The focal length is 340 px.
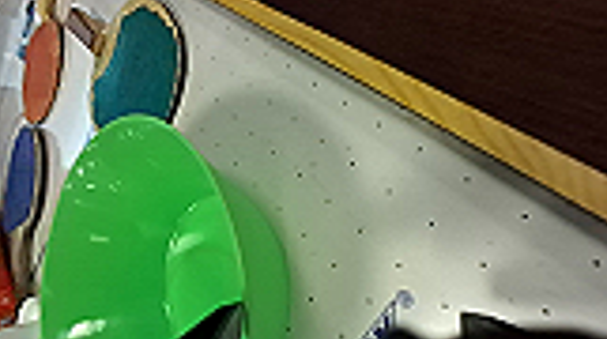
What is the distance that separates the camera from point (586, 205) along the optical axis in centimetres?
11.3

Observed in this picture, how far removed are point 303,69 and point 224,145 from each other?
8.2cm

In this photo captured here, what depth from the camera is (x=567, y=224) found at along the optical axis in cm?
12.8

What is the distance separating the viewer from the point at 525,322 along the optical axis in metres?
0.133

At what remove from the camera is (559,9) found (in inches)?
29.51

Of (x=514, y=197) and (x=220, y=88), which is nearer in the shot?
(x=514, y=197)

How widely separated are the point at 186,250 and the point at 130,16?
0.804 ft

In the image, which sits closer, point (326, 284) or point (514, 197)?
point (514, 197)

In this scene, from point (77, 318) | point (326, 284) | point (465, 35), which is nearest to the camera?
point (326, 284)

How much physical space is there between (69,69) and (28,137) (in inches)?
5.50

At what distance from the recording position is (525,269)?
0.135m

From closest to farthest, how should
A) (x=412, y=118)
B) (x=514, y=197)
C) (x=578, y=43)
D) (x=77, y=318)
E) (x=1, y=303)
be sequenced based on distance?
(x=514, y=197), (x=412, y=118), (x=77, y=318), (x=1, y=303), (x=578, y=43)

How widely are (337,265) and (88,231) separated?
0.627 ft

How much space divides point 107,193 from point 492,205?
0.247m

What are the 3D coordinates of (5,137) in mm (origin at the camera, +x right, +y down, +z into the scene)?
(-575, -62, 652)

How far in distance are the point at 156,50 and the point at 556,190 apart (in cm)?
31.2

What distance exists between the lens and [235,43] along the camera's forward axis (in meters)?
0.252

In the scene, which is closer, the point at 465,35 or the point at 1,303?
the point at 1,303

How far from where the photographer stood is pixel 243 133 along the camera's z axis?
239mm

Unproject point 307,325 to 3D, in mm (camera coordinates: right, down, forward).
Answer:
(2, 89, 194)

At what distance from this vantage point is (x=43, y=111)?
505 mm

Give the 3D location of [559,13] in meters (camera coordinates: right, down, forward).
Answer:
(0.561, -0.344, 0.749)

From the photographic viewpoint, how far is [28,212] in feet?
1.547
